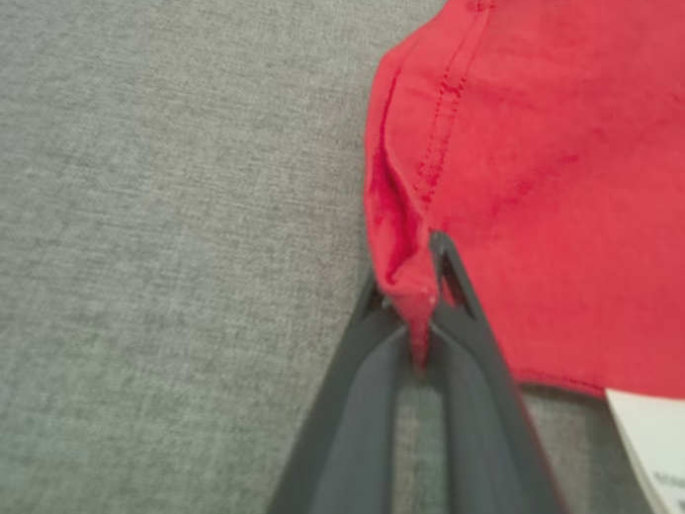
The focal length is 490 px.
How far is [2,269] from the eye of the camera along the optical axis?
0.337 ft

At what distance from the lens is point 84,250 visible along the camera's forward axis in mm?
106

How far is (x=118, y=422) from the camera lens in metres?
0.090

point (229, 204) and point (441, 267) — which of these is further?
point (229, 204)

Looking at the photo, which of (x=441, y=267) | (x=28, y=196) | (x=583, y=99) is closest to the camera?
(x=441, y=267)

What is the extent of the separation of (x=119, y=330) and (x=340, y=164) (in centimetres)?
6.3

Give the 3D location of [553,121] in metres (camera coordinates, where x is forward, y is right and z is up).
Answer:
(0.129, 0.060, 0.039)

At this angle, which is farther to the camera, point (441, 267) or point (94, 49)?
point (94, 49)

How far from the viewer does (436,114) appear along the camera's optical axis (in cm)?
12.5

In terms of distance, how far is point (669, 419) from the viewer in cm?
8.9

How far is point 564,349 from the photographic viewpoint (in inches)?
3.90

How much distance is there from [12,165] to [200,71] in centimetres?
5.2

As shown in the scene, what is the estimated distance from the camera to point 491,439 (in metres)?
0.063

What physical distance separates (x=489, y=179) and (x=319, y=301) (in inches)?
2.09

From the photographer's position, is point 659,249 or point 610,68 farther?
point 610,68

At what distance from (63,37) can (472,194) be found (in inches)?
4.89

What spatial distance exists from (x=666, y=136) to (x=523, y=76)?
0.158 ft

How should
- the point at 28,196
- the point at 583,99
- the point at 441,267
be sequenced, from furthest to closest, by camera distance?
1. the point at 583,99
2. the point at 28,196
3. the point at 441,267

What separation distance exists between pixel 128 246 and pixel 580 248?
103mm

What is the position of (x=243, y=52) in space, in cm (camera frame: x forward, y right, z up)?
(14.6, -3.0, 6.2)

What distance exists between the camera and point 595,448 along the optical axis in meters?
0.094

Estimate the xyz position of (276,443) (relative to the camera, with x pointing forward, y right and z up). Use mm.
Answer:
(90, -11, -33)

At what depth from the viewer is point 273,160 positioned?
12.4 cm
